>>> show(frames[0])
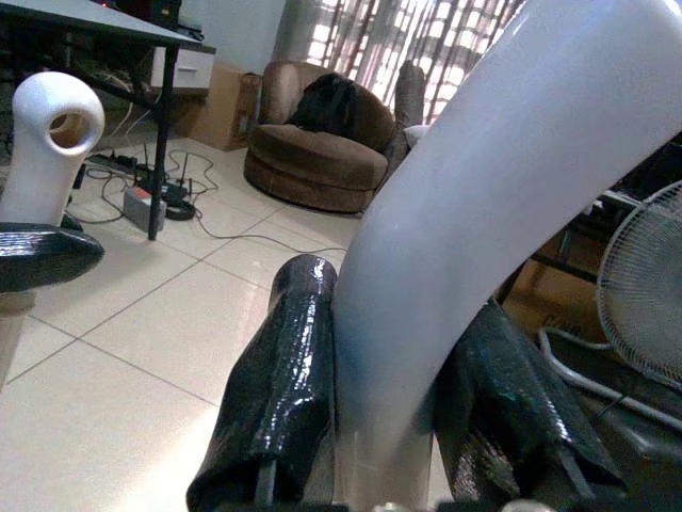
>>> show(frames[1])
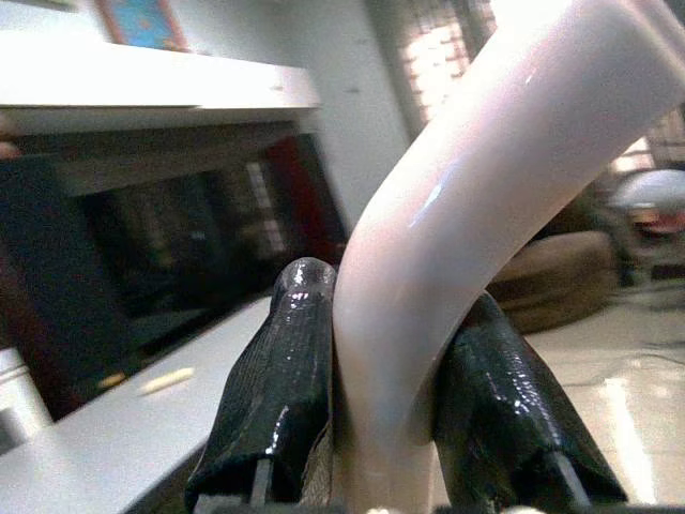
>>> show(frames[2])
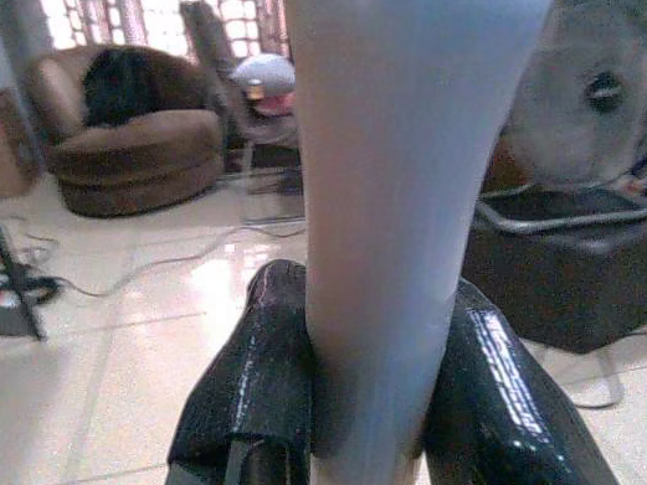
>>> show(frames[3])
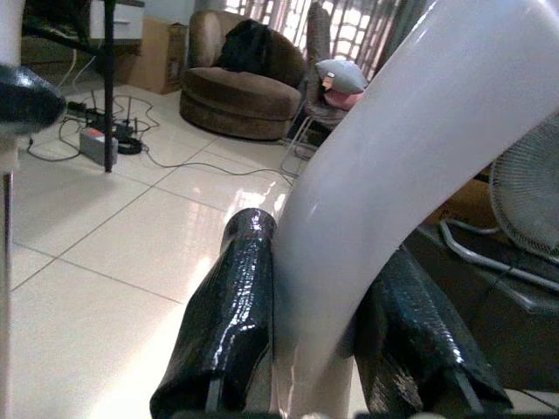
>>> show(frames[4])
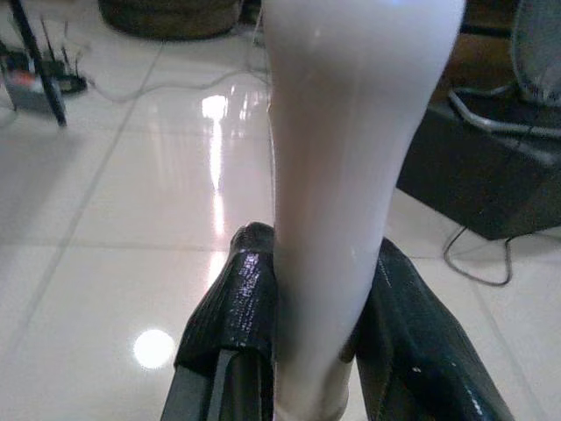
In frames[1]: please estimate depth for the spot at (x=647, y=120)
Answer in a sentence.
The spot at (x=647, y=120) appears at a camera distance of 62 mm.

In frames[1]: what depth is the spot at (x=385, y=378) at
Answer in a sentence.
The estimated depth of the spot at (x=385, y=378) from the camera is 67 mm.

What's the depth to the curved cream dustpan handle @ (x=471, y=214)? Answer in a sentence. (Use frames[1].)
From where the picture was taken, the curved cream dustpan handle @ (x=471, y=214) is about 60 mm away.

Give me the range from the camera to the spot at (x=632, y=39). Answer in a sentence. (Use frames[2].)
The range from the camera to the spot at (x=632, y=39) is 1077 mm.

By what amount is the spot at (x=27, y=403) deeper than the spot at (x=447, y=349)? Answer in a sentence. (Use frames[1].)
Measured from the camera, the spot at (x=27, y=403) sits behind the spot at (x=447, y=349) by 946 mm.

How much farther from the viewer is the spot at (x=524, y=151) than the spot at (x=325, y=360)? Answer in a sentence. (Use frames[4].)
The spot at (x=524, y=151) sits deeper in the scene than the spot at (x=325, y=360), by 800 mm.

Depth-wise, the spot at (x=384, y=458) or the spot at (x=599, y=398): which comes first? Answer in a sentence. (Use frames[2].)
The spot at (x=384, y=458) and the spot at (x=599, y=398) differ in depth, and the closer of them is the spot at (x=384, y=458).

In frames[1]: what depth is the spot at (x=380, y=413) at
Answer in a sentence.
From where the picture was taken, the spot at (x=380, y=413) is about 70 mm away.

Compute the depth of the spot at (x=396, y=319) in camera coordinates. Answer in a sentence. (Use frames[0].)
The spot at (x=396, y=319) appears at a camera distance of 63 mm.

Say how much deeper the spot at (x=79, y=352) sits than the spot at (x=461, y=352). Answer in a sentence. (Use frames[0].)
Relative to the camera, the spot at (x=79, y=352) is deeper than the spot at (x=461, y=352) by 876 mm.

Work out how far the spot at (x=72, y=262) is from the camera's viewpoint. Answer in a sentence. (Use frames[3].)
The camera sees the spot at (x=72, y=262) at a depth of 928 mm.

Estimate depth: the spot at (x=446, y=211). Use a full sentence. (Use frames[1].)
The distance between the camera and the spot at (x=446, y=211) comes out to 61 mm.

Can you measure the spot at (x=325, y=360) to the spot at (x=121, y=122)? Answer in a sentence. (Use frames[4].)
The distance separating the spot at (x=325, y=360) and the spot at (x=121, y=122) is roughly 1293 mm.

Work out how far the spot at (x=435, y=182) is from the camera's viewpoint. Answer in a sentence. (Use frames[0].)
The camera sees the spot at (x=435, y=182) at a depth of 60 mm.

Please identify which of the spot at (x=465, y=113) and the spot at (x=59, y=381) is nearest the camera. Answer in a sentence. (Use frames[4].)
Looking at the spot at (x=465, y=113) and the spot at (x=59, y=381), the camera sits closer to the spot at (x=59, y=381).

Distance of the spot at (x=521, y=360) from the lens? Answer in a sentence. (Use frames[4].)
Along the camera's viewing axis, the spot at (x=521, y=360) is 790 mm out.

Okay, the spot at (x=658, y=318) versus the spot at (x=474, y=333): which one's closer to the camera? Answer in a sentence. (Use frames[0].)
Of the spot at (x=658, y=318) and the spot at (x=474, y=333), the camera is closer to the spot at (x=474, y=333).

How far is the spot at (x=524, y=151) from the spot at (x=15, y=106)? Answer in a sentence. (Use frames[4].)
Taking depth into account, the spot at (x=524, y=151) and the spot at (x=15, y=106) are 1516 mm apart.

